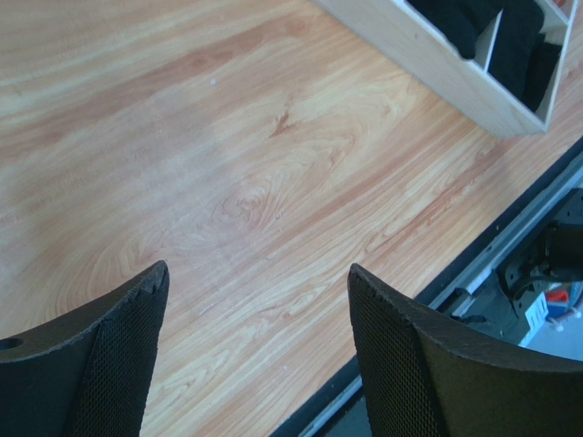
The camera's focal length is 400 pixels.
[request] how far is the spot at pixel x=36, y=90 from the wooden table at x=139, y=137 in real life
Measure in centimeters. Number only.
[reply] 6.0
[request] The wooden table at x=139, y=137 — depth in centimeters? Number only.
[reply] 23.8
[request] Distance of the spot at pixel x=540, y=233 from the lens in centimeters? Number only.
[reply] 48.9
[request] What distance separates the spot at pixel x=236, y=383 from the camera in centimeters? Number only.
[reply] 28.4
